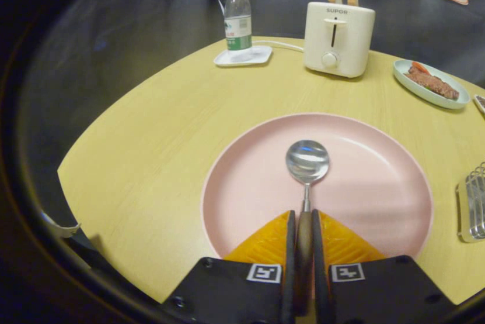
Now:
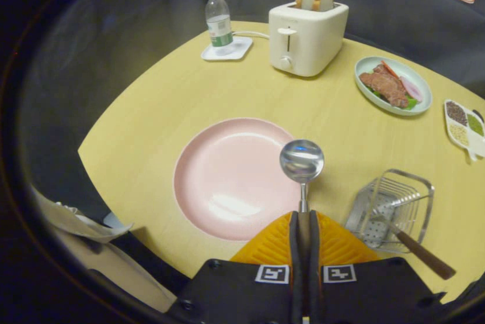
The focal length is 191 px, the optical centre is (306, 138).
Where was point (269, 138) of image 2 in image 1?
[344, 138]
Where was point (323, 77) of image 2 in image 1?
[365, 78]
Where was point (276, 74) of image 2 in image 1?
[312, 76]
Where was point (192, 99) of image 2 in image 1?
[212, 103]
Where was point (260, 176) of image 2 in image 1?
[353, 189]
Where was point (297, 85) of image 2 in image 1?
[340, 86]
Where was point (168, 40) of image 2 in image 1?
[165, 59]
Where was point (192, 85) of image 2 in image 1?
[208, 89]
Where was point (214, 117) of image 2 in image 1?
[251, 121]
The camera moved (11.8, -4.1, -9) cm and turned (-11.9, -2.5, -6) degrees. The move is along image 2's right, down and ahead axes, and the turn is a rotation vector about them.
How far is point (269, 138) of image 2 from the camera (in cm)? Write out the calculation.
Same point in image 1: (344, 138)
Lens distortion: small
Corrected for the turn = (344, 138) rotated by (11.9, 2.5, 6) degrees = (356, 102)
Disparity in x = 356 - 269 = 87 px
Pixels from centre = 356 - 306 = 50 px
Depth = (focal length * move right - pixels from centre * move ahead) / disparity = (191 * 11.8 - 50 * (-9)) / 87 = (2253.8 - (-450)) / 87 = 2703.8 / 87 = 31.1 cm
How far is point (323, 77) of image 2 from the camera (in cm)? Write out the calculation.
Same point in image 1: (365, 78)
Lens distortion: too large to triangulate
Depth by eye ~ 41.8 cm
